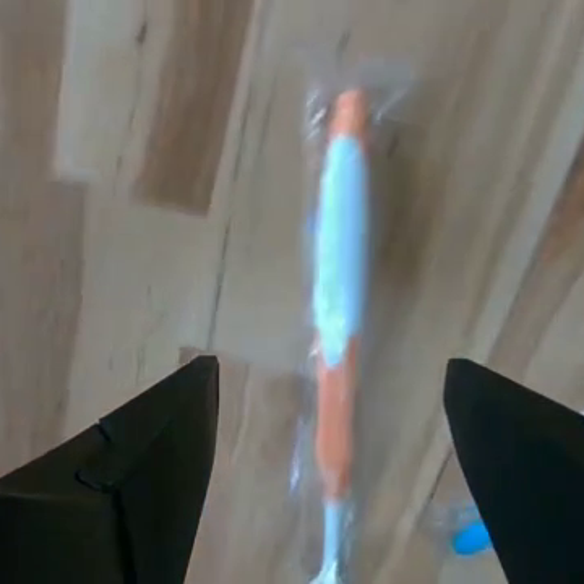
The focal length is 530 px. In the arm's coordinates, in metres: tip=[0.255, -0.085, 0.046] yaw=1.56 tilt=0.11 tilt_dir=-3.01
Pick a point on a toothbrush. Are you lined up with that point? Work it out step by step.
Toothbrush: pixel (339, 245)
Going straight down, the gripper lands at: (322, 326)
Gap right in the image ≈ 0.005 m
Gap up in the image ≈ 0.023 m
Image right, in the arm's axes = (cos(yaw), sin(yaw)) = (cos(1.56), sin(1.56)) = (0.011, 1.000)
Image up, in the arm's axes = (-sin(yaw), cos(yaw)) = (-1.000, 0.011)
Move = gap right · image right + gap up · image up = 0.005 · (0.011, 1.000) + 0.023 · (-1.000, 0.011) = (-0.023, 0.005) m
Goal = tip + move = (0.255, -0.085) + (-0.023, 0.005) = (0.232, -0.080) m
Distance to move = √((-0.023)² + 0.005²) = 0.024 m
Lined up (within 0.02 m)? 0.024 ≥ 0.02, so no
